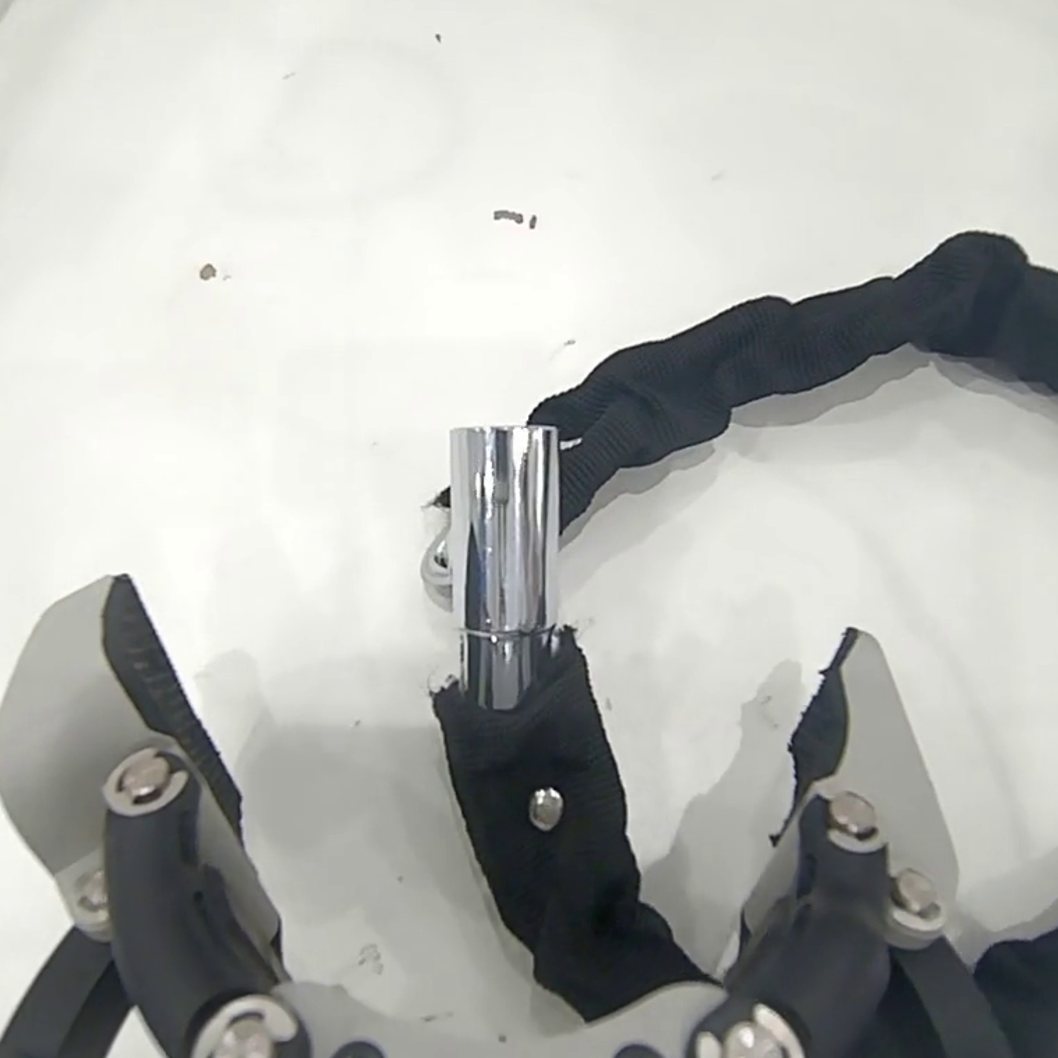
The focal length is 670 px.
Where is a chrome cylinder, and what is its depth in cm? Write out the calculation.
Location: (503, 544)
Endpoints: (503, 425), (503, 710)
Apparent size = 710 - 425 = 285 px
Physical size ≈ 4.8 cm
Distance = focal length * physical size / apparent size = 670 * 4.8 / 285 = 11.3 cm
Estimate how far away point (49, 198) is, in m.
0.185
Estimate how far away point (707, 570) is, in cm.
14.4
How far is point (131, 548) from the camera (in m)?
0.152
